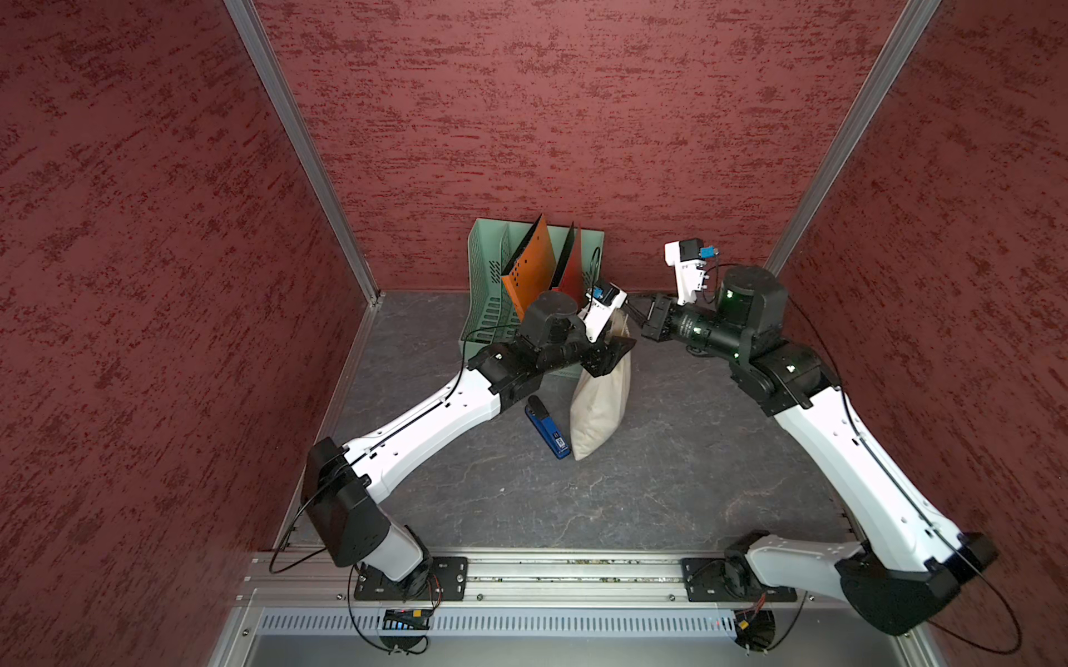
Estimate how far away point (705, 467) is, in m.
0.904
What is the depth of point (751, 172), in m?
0.963
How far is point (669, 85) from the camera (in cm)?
81.2
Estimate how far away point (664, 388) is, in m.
1.034
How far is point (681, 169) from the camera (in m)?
0.957
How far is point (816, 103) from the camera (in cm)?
84.7
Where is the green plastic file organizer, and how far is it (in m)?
(492, 245), 1.050 m
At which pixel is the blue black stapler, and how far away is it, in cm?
(545, 426), 91.3 cm
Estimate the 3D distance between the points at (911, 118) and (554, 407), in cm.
91.6
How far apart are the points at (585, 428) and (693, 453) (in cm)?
28.0
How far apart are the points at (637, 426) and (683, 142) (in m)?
0.662
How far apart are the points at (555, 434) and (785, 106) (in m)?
0.858
